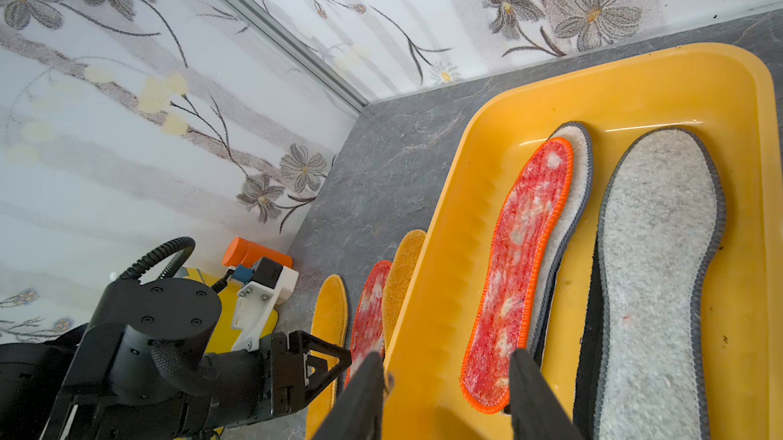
Of the grey-white felt insole near [663, 212] and the red-orange insole near [537, 196], which is a longer way from the camera?
the red-orange insole
Measure the red-orange insole near [537, 196] for me, longest side. Give it in centimetres.
24.0 cm
What's the as-the-crow-flies distance from the red-orange insole near [537, 196] to the grey-white felt insole near [663, 212]? Give it in centimetres.
10.1 cm
